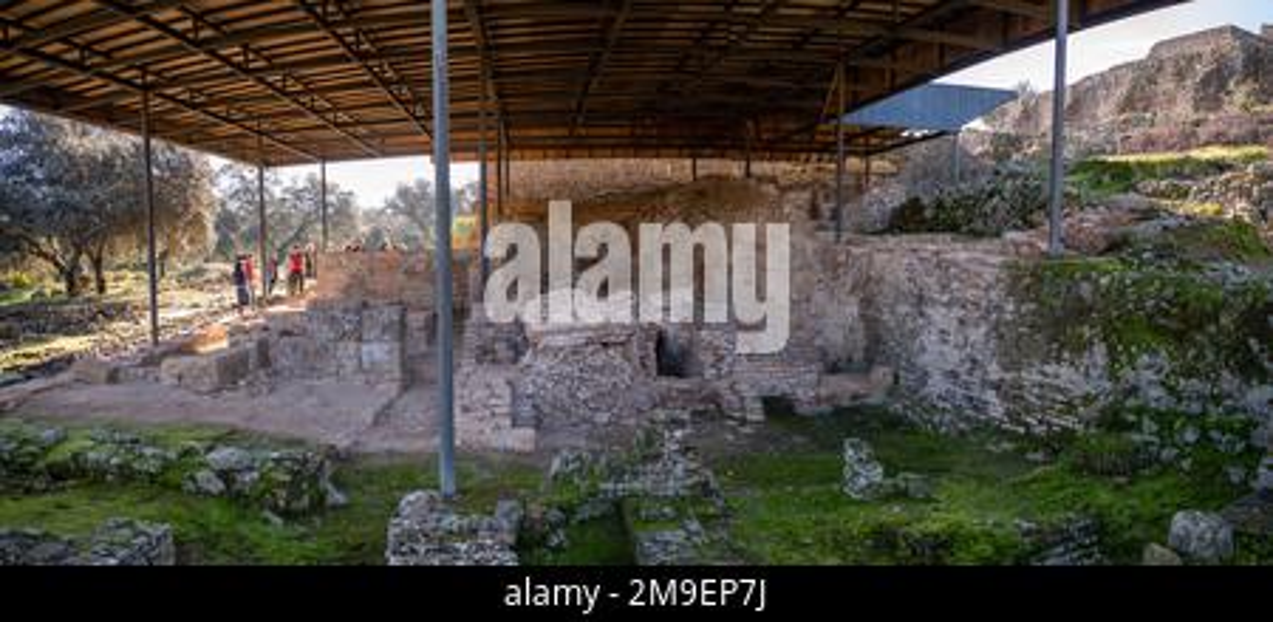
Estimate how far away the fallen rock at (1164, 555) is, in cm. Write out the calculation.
Edge pixels: (1140, 560), (1183, 560)
Real span ~ 29.9 cm
Span in the image = 1183 - 1140 = 43 px
Focal length ~ 780 px
Distance = focal length * real span / span in the image = 780 * 29.9 / 43 = 542.4 cm
